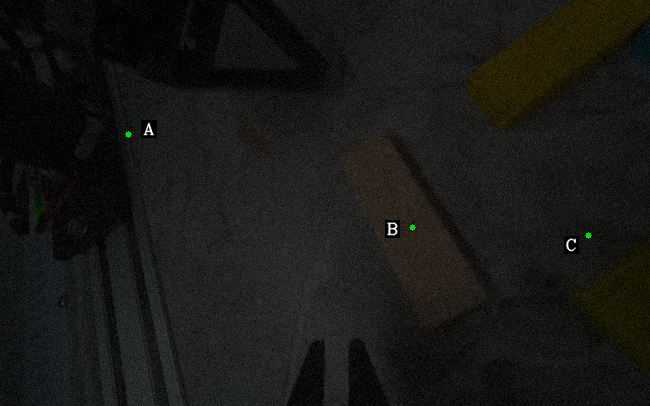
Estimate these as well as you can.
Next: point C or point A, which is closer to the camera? Point C
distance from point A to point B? Around 25.8 cm
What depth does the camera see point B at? Around 12.5 cm
